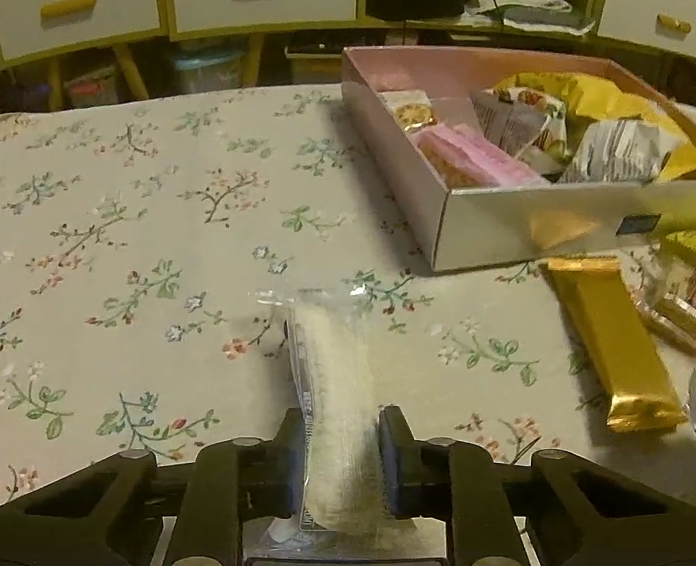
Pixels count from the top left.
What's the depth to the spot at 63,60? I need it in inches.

36.1 inches

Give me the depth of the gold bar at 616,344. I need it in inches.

8.0 inches

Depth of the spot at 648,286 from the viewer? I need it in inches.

9.6 inches

